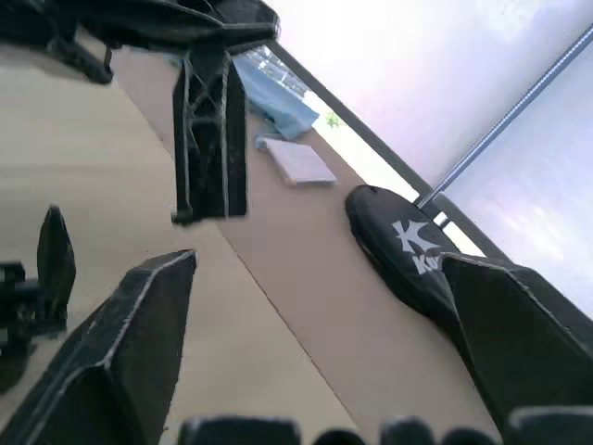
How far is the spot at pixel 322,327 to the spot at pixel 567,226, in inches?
approx 22.6 inches

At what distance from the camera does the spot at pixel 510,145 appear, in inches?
Depth: 28.9 inches.

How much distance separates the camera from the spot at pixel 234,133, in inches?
About 5.1 inches.

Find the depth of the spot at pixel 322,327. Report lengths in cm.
That's 38.8 centimetres.

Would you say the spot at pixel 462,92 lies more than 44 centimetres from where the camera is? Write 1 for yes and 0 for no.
1

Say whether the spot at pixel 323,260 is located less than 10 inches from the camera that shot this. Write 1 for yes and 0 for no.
0

